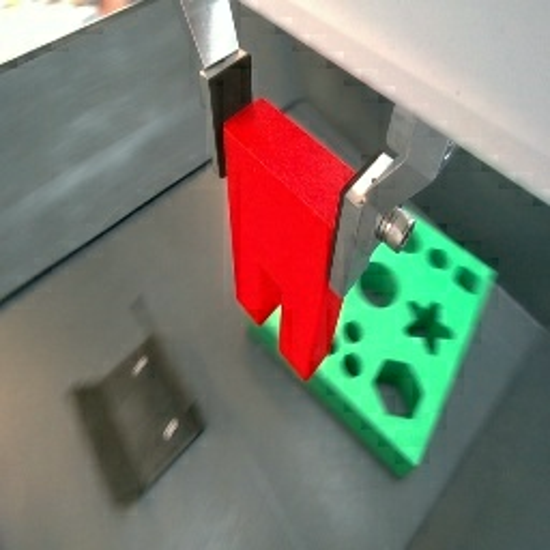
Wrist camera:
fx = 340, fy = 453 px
What's the distance to point [497, 357] from the camera position (millimetres)? Use a full sentence.
=> In this image, the depth of point [497, 357] is roughly 433 mm.
Which one is less deep in the scene, point [377, 237] or point [74, 280]? Use a full sentence.
=> Of point [377, 237] and point [74, 280], the camera is closer to point [377, 237].
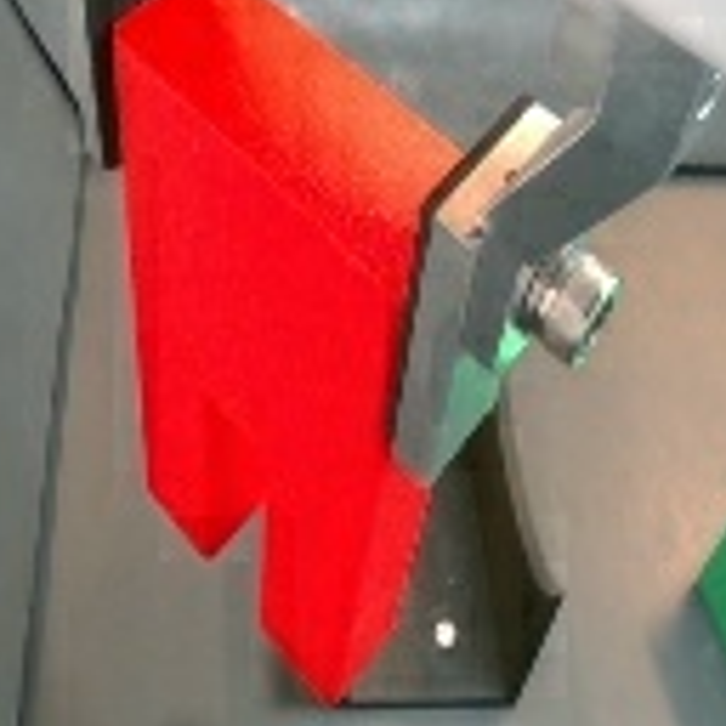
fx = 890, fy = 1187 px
What's the distance to point [167, 241] from the camera position (millimetres)? Use a full sentence.
=> In this image, the depth of point [167, 241] is roughly 162 mm.
Which one is less deep in the scene, point [195, 672] or point [269, 275]? Use a full sentence.
=> Of point [195, 672] and point [269, 275], the camera is closer to point [269, 275].
